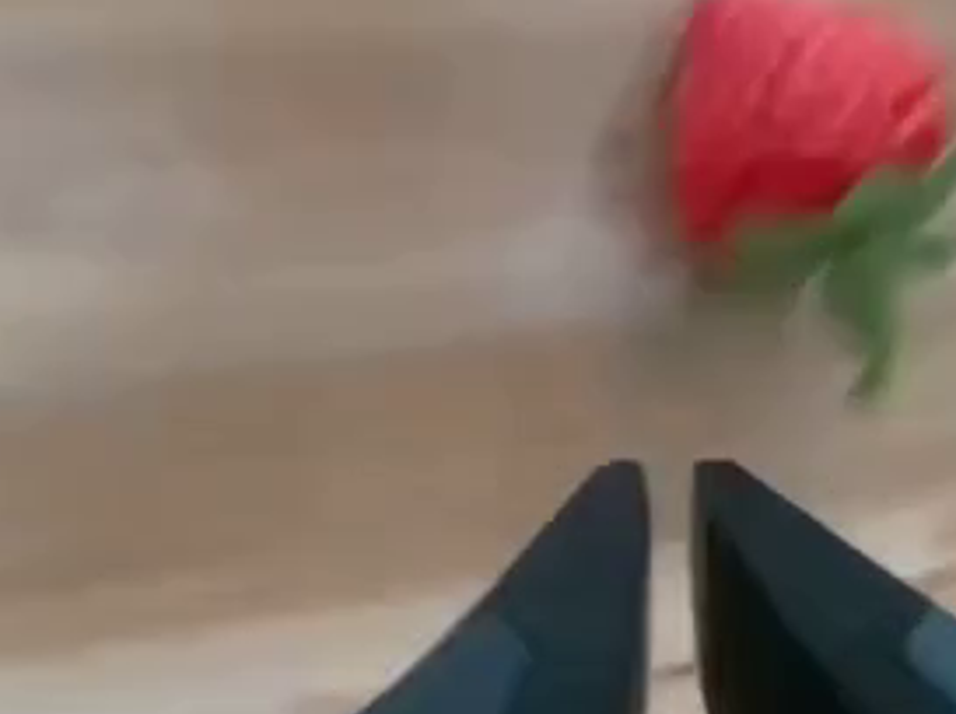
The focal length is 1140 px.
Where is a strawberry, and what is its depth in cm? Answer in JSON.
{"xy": [821, 152], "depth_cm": 14.1}
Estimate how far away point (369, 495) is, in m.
0.145
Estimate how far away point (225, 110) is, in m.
0.135
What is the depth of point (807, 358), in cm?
15.7
